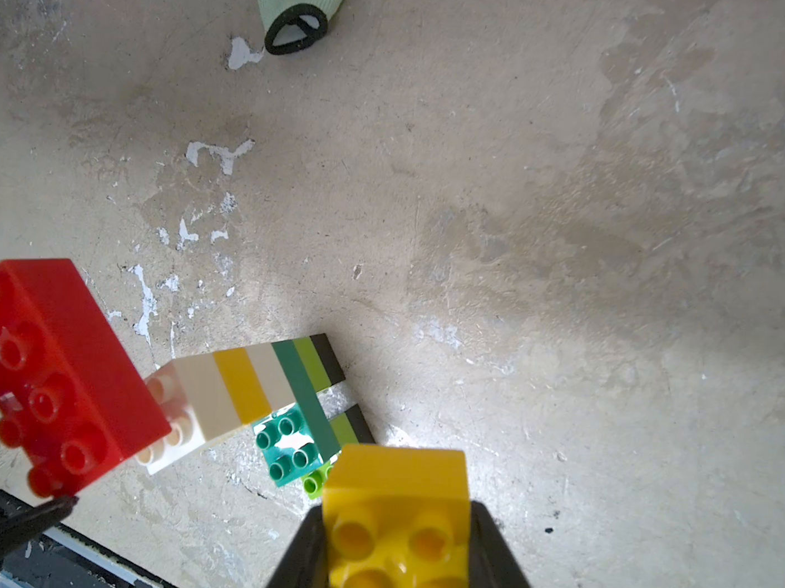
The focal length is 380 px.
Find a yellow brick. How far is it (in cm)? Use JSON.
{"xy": [396, 492], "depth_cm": 7.9}
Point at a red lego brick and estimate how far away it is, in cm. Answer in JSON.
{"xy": [58, 377], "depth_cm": 10.7}
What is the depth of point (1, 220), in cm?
35.1
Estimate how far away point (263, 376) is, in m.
0.179
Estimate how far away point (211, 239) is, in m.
0.276
